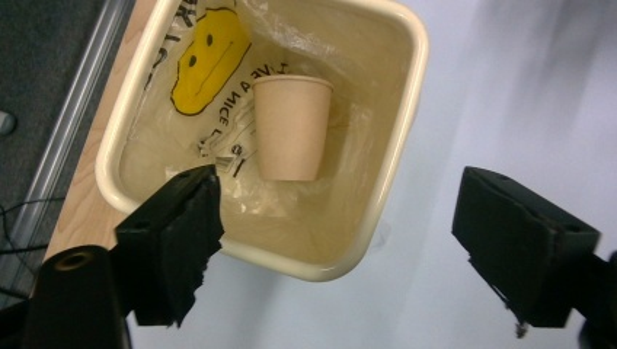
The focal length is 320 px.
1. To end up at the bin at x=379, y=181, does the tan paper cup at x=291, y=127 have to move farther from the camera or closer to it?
closer
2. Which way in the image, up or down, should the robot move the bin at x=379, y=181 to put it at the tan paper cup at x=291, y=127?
up
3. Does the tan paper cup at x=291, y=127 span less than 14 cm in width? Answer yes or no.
yes
